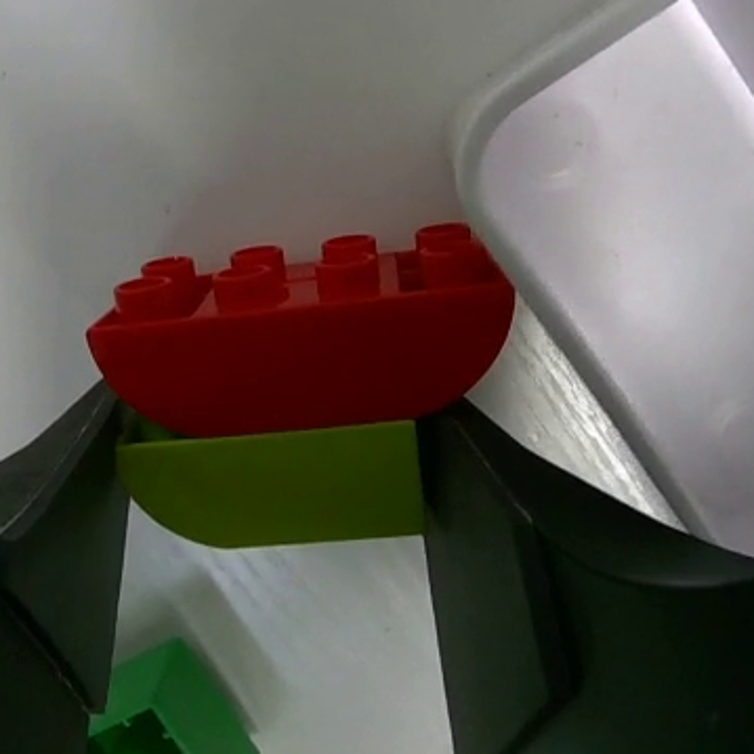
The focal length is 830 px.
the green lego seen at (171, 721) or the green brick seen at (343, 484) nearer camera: the green brick
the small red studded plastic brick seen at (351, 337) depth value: 4.6 inches
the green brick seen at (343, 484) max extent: 1.8 inches
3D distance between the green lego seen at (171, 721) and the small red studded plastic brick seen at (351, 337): 3.3 inches
